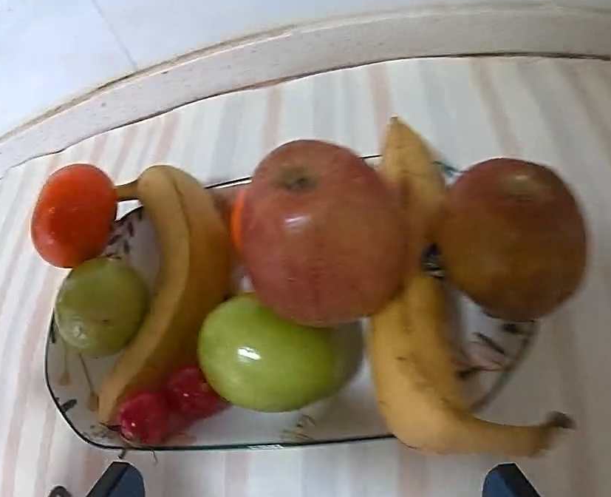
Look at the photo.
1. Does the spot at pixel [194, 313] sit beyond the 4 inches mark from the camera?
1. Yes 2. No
1
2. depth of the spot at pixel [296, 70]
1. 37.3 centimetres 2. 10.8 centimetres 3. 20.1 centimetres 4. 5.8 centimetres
1
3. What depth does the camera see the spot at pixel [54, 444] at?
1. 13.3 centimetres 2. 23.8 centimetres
2
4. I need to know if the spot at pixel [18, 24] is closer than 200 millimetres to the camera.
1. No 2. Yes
1
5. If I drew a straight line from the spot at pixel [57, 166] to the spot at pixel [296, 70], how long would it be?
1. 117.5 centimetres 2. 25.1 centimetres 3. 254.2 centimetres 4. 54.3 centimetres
2
